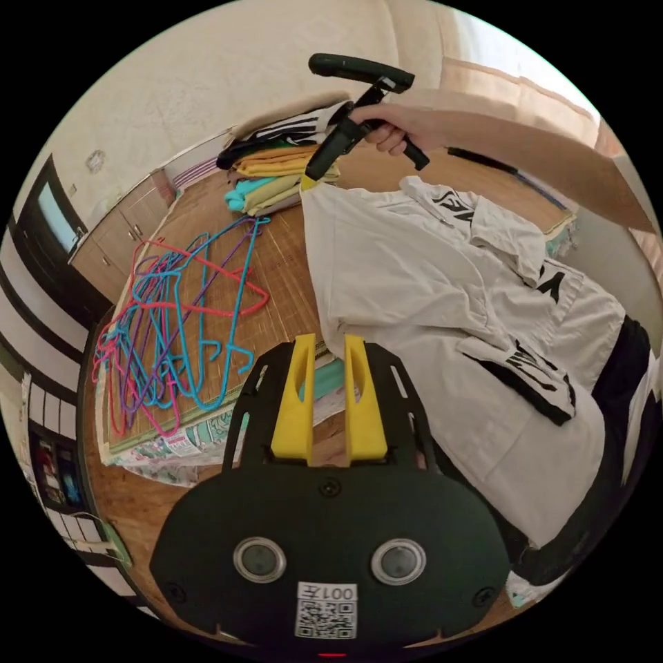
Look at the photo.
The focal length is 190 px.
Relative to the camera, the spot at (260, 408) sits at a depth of 7.5 centimeters.
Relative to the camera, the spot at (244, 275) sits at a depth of 30.4 centimeters.
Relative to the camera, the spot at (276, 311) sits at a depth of 28.0 centimeters.
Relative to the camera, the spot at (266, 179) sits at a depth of 36.7 centimeters.
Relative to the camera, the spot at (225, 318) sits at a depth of 28.9 centimeters.
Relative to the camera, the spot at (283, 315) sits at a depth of 27.4 centimeters.
